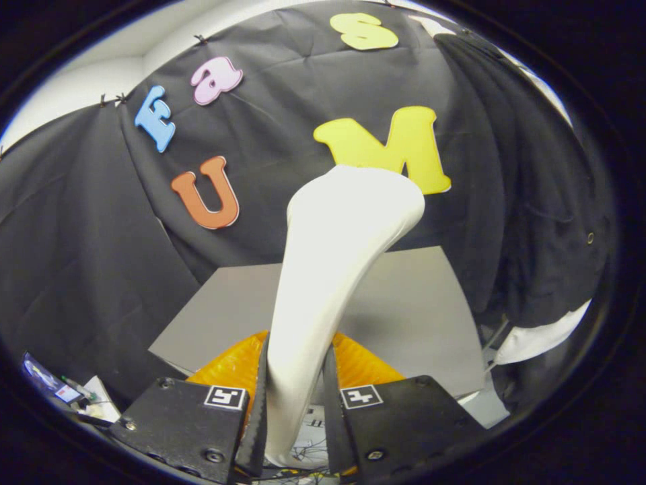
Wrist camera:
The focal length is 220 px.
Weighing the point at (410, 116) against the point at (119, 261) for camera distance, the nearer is the point at (410, 116).
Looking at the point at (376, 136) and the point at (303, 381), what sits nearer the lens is the point at (303, 381).
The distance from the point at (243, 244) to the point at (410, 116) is 75.9 cm.
